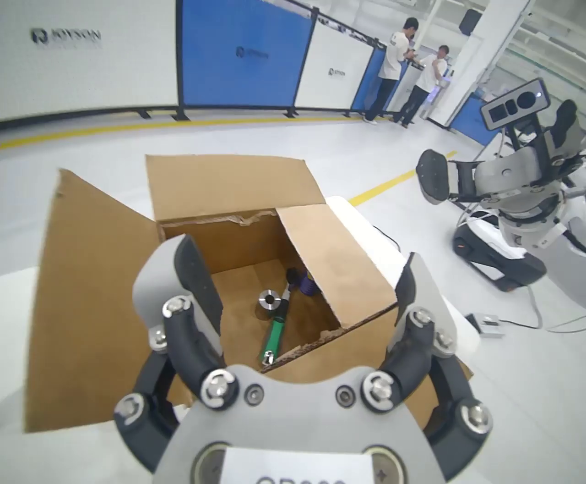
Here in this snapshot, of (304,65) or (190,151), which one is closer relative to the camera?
(190,151)

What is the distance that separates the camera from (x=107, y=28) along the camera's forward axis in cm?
132.9

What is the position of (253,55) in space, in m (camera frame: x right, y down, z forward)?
(-0.454, -1.881, 2.117)

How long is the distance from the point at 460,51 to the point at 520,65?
5.900 ft

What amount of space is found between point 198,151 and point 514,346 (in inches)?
108.23

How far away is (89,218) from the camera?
0.212 m

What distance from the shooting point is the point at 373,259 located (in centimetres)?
62.3

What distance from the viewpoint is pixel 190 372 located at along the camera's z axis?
2.42 inches

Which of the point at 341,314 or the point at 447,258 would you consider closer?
the point at 341,314

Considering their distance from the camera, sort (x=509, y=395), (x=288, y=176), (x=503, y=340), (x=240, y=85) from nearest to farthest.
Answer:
1. (x=288, y=176)
2. (x=509, y=395)
3. (x=503, y=340)
4. (x=240, y=85)

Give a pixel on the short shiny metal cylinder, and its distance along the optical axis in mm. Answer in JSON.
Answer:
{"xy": [268, 303], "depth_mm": 407}

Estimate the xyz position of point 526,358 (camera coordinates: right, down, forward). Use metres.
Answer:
(1.503, 0.766, 1.299)

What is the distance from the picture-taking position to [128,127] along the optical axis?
5.762 ft

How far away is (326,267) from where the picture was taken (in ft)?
1.118

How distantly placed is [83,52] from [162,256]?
232.0cm

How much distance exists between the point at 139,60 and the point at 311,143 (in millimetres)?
1736

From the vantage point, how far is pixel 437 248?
1.870 m

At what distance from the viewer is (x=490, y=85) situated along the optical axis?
5.319m
